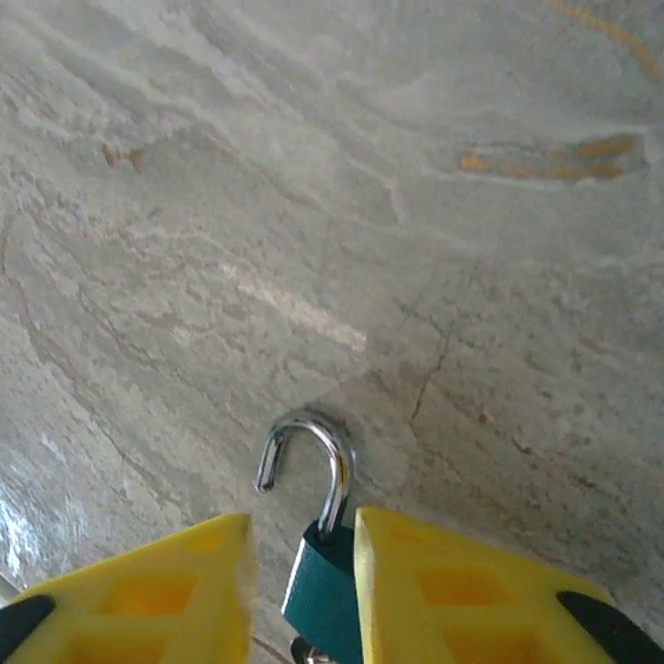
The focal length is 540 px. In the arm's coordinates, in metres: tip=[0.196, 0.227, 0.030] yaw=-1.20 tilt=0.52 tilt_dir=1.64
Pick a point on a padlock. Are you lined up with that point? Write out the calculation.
Padlock: at (320, 588)
Where the gripper would land: (344, 489)
Offset right in the picture ≈ -0.002 m
Offset up in the picture ≈ -0.020 m
Picture right, in the arm's axes = (cos(yaw), sin(yaw)) = (cos(-1.20), sin(-1.20)) = (0.362, -0.932)
Picture up, in the arm's axes = (-sin(yaw), cos(yaw)) = (0.932, 0.362)
Move = offset right * picture right + offset up * picture up = -0.002 * (0.362, -0.932) + (-0.020) * (0.932, 0.362) = (-0.019, -0.005) m
New position = tip + move = (0.196, 0.227) + (-0.019, -0.005) = (0.177, 0.222) m
Distance to move = sqrt((-0.019)^2 + (-0.005)^2) = 0.01965 m
Lined up (within 0.02 m)? 0.01965 < 0.02, so yes
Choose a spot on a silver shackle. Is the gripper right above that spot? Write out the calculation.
Silver shackle: at (331, 446)
Where the gripper would land: (344, 489)
Offset right in the picture ≈ -0.003 m
Offset up in the picture ≈ 0.008 m
Picture right, in the arm's axes = (cos(yaw), sin(yaw)) = (cos(-1.20), sin(-1.20)) = (0.362, -0.932)
Picture up, in the arm's axes = (-sin(yaw), cos(yaw)) = (0.932, 0.362)
Move = offset right * picture right + offset up * picture up = -0.003 * (0.362, -0.932) + 0.008 * (0.932, 0.362) = (0.006, 0.006) m
New position = tip + move = (0.196, 0.227) + (0.006, 0.006) = (0.202, 0.233) m
Distance to move = sqrt(0.006^2 + 0.006^2) = 0.008 m
Lined up (within 0.02 m)? 0.008 < 0.02, so yes
